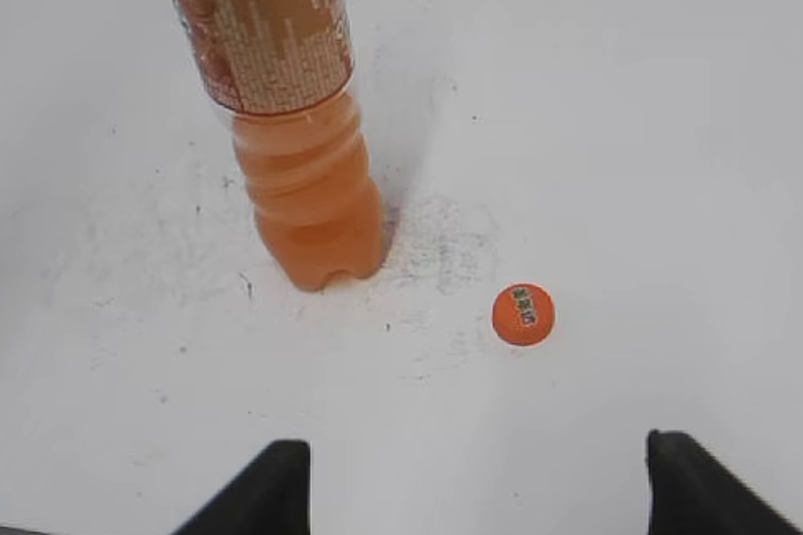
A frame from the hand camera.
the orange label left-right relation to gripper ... left
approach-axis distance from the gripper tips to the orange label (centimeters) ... 19.0
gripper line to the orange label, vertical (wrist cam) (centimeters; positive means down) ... -4.9
